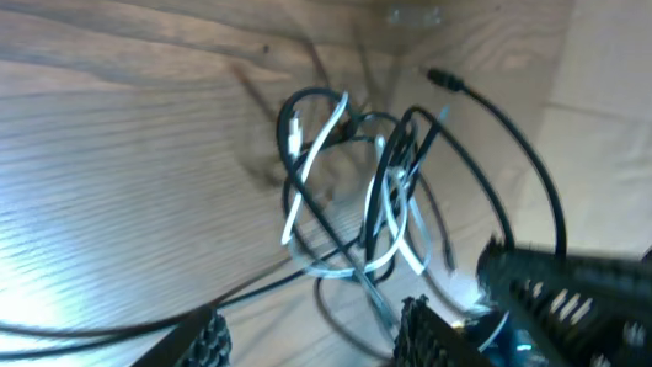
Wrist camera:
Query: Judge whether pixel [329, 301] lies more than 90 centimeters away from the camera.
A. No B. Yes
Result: A
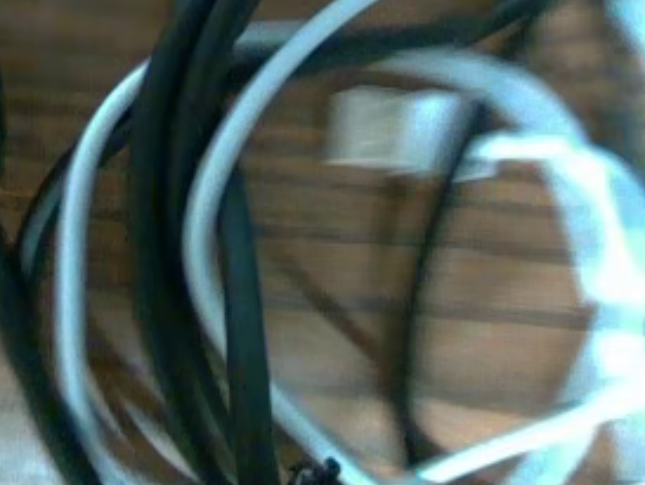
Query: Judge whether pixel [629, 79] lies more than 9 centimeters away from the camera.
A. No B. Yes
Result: B
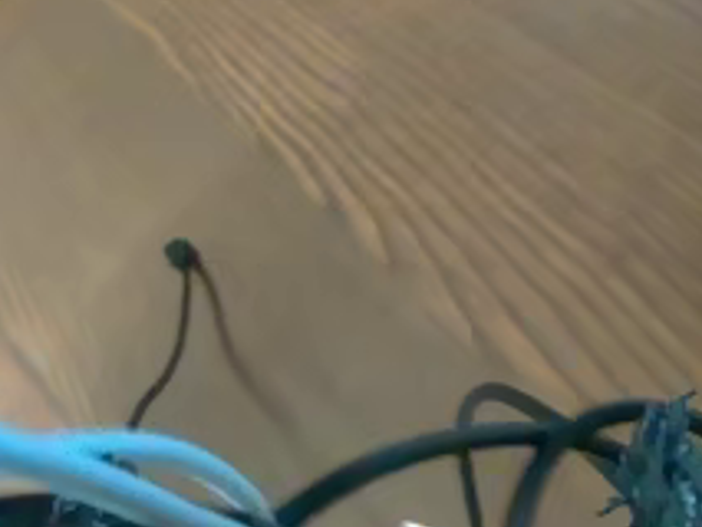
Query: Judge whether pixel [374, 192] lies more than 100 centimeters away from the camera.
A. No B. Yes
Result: A
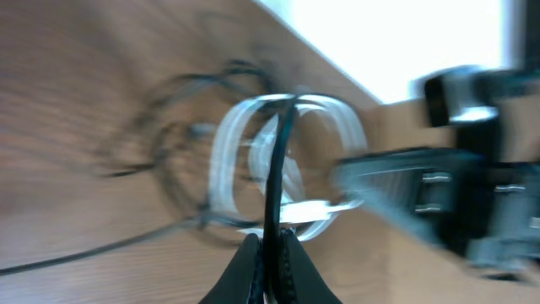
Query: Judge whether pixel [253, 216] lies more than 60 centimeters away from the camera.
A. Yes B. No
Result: B
